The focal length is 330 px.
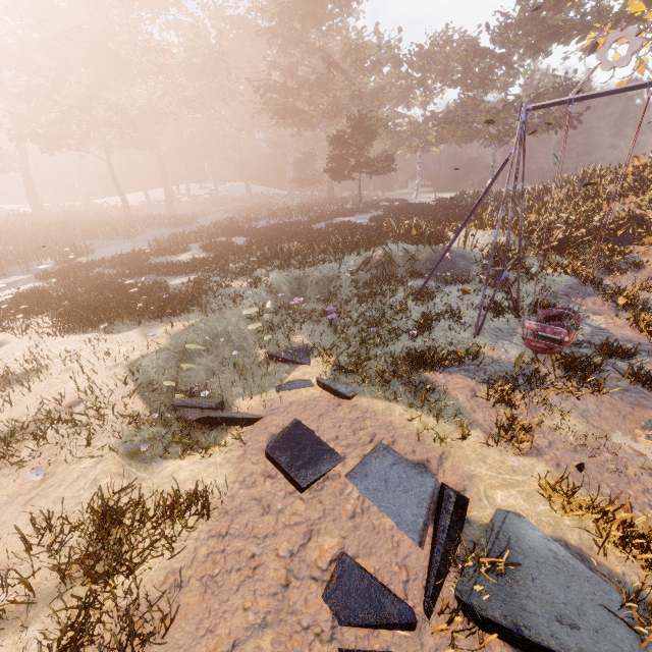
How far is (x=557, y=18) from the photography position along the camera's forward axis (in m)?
32.6

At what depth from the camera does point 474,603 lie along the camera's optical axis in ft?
12.5

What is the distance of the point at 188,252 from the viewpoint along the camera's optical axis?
23.9 metres

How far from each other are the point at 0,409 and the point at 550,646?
11369mm

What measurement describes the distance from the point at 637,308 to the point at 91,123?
5112cm

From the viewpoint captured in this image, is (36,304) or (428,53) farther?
(428,53)

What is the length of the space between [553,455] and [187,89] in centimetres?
6005

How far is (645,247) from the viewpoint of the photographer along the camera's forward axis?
15.8 meters

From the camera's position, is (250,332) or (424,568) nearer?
(424,568)

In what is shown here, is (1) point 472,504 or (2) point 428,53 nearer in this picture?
(1) point 472,504

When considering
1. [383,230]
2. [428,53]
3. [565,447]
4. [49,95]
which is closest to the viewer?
[565,447]

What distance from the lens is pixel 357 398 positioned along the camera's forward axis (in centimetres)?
809

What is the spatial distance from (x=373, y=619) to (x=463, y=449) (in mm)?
3345

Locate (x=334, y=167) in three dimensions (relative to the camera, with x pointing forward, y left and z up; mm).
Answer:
(31297, -831, 15208)

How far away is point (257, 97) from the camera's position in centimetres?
5678

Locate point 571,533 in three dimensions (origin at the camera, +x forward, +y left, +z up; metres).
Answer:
(4.75, -3.57, -3.02)

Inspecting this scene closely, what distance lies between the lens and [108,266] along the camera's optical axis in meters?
22.3

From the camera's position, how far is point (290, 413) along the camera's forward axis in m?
7.86

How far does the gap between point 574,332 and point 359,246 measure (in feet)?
34.2

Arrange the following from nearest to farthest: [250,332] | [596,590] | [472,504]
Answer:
[596,590]
[472,504]
[250,332]

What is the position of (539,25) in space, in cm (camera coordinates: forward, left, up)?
(3164, -2071, 2912)

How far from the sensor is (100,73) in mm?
36312

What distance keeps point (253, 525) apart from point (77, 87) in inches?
2415
